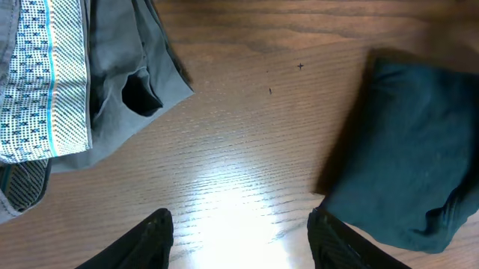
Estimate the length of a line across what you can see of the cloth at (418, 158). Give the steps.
Physical span ≈ 18.6 cm
Edges: (386, 243), (451, 72)
Apparent span = sqrt((451 - 386)^2 + (243 - 72)^2) = 183 px
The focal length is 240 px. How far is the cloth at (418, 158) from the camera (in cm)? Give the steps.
Depth = focal length * physical span / apparent span = 240 * 18.6 / 183 = 24.4 cm
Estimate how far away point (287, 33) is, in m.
0.230
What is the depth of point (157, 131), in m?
0.228
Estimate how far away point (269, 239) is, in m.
0.265
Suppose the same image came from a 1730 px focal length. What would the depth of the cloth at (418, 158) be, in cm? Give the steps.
Depth = focal length * physical span / apparent span = 1730 * 18.6 / 183 = 175.8 cm
